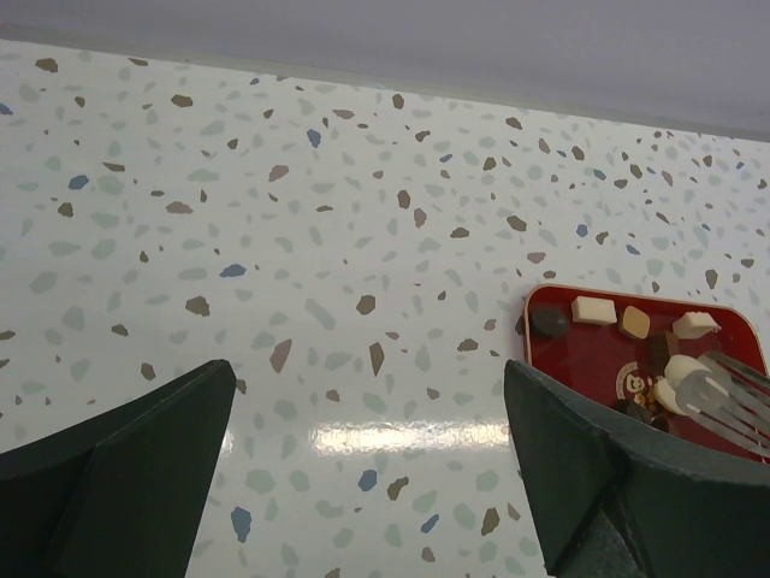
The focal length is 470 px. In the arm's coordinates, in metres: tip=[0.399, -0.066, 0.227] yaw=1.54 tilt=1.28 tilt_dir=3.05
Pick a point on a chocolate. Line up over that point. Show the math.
Chocolate: pixel (549, 322)
Where the gripper would land: (321, 448)
Gap right in the image ≈ 0.183 m
Gap up in the image ≈ 0.104 m
Image right, in the arm's axes = (cos(yaw), sin(yaw)) = (cos(1.54), sin(1.54)) = (0.031, 1.000)
Image up, in the arm's axes = (-sin(yaw), cos(yaw)) = (-1.000, 0.031)
Move = gap right * image right + gap up * image up = 0.183 * (0.031, 1.000) + 0.104 * (-1.000, 0.031) = (-0.098, 0.186) m
New position = tip + move = (0.399, -0.066) + (-0.098, 0.186) = (0.301, 0.120) m
Distance to move = sqrt((-0.098)^2 + 0.186^2) = 0.210 m
Lined up before the move (within 0.02 m)? 0.210 >= 0.02, so no
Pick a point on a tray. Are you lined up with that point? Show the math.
Tray: pixel (594, 360)
Where the gripper would land: (321, 448)
Gap right in the image ≈ 0.234 m
Gap up in the image ≈ 0.077 m
Image right, in the arm's axes = (cos(yaw), sin(yaw)) = (cos(1.54), sin(1.54)) = (0.031, 1.000)
Image up, in the arm's axes = (-sin(yaw), cos(yaw)) = (-1.000, 0.031)
Move = gap right * image right + gap up * image up = 0.234 * (0.031, 1.000) + 0.077 * (-1.000, 0.031) = (-0.070, 0.236) m
New position = tip + move = (0.399, -0.066) + (-0.070, 0.236) = (0.329, 0.170) m
Distance to move = sqrt((-0.070)^2 + 0.236^2) = 0.246 m
Lined up (within 0.02 m)? 0.246 >= 0.02, so no
